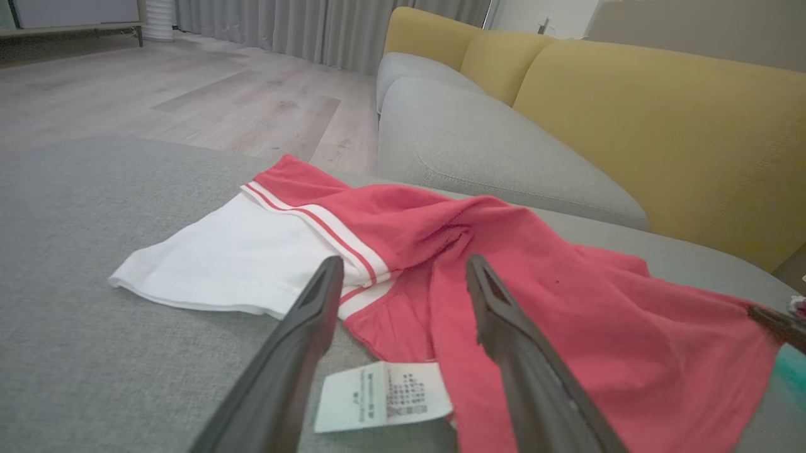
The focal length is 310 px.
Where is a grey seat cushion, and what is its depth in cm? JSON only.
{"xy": [485, 150], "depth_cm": 63.8}
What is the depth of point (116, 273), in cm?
17.2
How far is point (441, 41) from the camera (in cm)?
239.1
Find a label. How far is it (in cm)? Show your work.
Pixel: (380, 394)
Endpoints: (319, 401), (444, 386)
Apparent size = √((444 − 319)² + (401 − 386)²) = 126 px
Real size ≈ 6.1 cm
Distance from the camera = focal length × real size ÷ apparent size = 310 × 6.1 ÷ 126 = 15.0 cm
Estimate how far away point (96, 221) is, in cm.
20.5
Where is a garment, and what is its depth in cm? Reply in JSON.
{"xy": [566, 302], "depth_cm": 18.6}
